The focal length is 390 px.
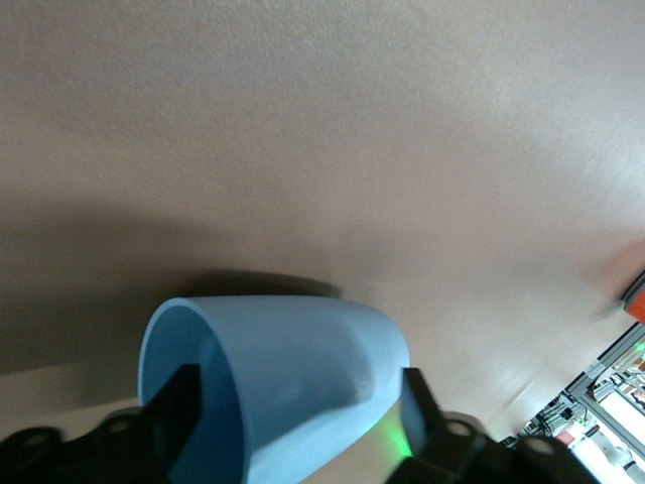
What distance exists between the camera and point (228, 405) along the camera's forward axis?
0.554 feet

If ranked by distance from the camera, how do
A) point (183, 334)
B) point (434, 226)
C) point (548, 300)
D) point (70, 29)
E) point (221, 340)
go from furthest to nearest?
1. point (548, 300)
2. point (434, 226)
3. point (183, 334)
4. point (221, 340)
5. point (70, 29)

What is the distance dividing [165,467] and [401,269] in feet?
0.514

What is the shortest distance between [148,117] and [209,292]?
0.078m

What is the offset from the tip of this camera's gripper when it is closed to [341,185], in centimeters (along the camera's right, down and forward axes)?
(1.7, -8.8, 0.0)

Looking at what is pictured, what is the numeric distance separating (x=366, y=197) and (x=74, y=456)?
13.8cm

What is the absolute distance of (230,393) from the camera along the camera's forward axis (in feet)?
0.562

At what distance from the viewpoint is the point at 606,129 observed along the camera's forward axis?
25.9 cm

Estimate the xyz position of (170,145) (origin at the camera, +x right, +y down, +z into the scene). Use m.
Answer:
(-0.047, -0.030, 0.118)

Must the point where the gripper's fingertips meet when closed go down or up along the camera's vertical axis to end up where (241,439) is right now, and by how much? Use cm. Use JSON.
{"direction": "down", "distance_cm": 2.0}

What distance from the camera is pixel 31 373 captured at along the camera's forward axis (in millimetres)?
142

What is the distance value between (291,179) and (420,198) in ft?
0.259

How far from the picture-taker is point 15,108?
93 mm

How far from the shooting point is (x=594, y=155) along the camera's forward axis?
10.81 inches

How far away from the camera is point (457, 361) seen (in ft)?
1.335

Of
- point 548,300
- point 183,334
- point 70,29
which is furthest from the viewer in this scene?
point 548,300

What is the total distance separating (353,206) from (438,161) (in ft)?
0.163

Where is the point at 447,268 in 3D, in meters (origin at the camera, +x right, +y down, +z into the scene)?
(0.083, 0.015, 0.264)

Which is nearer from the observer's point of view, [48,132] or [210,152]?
[48,132]

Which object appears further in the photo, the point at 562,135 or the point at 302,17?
the point at 562,135

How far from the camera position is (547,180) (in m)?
0.261

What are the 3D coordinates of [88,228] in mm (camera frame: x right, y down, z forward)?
(-73, -6, 120)

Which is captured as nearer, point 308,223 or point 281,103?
point 281,103

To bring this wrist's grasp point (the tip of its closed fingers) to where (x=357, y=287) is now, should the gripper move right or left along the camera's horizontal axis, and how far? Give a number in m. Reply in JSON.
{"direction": "right", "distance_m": 0.028}

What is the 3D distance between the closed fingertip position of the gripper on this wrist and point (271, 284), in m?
0.050

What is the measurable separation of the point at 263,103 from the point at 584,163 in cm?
25.2

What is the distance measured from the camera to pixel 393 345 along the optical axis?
169 millimetres
